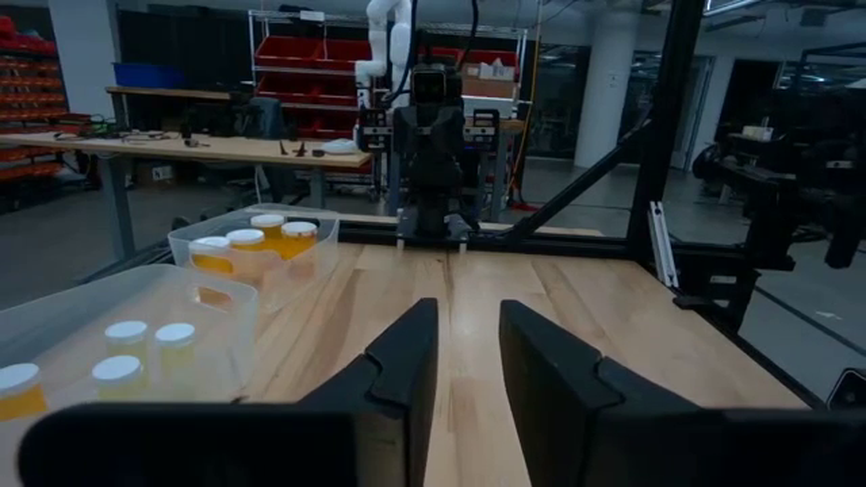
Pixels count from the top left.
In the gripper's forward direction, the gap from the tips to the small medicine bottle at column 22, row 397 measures 13.2 cm.
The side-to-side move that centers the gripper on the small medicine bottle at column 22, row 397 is 27.6 cm left.
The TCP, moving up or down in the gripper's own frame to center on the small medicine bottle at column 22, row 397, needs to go 12.9 cm down.
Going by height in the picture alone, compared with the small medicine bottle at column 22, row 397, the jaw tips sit higher.
